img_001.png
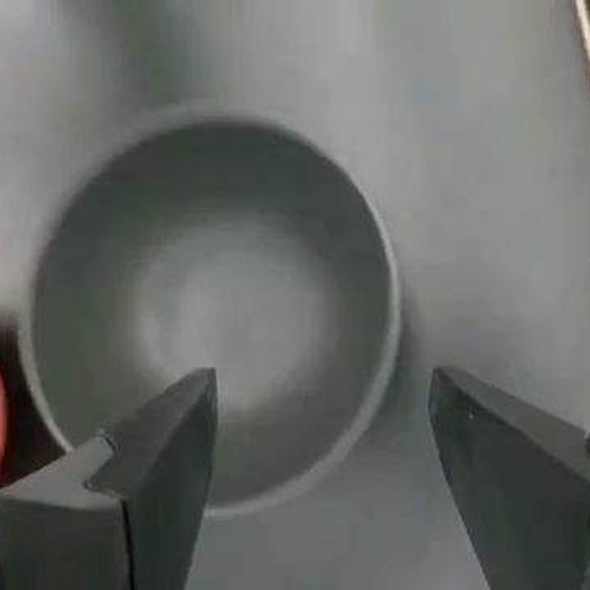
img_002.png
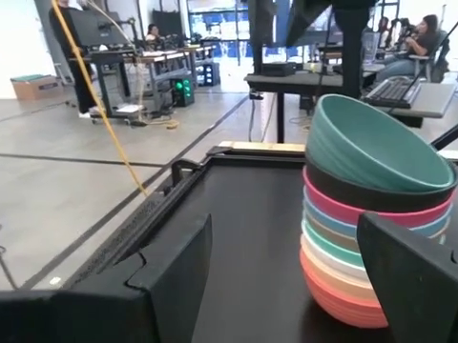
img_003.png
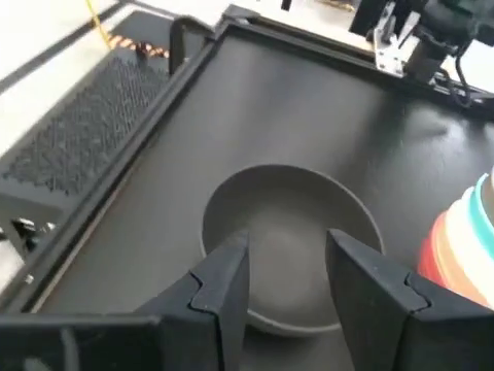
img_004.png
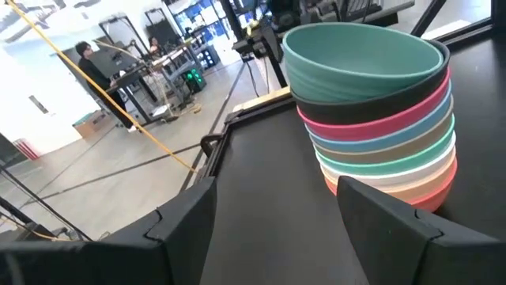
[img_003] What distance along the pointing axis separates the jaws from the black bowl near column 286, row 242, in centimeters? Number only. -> 20.8
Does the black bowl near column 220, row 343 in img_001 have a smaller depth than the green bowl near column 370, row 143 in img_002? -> yes
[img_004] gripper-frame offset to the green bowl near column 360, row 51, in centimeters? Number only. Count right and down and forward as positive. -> 11.3, -5.6, 22.2
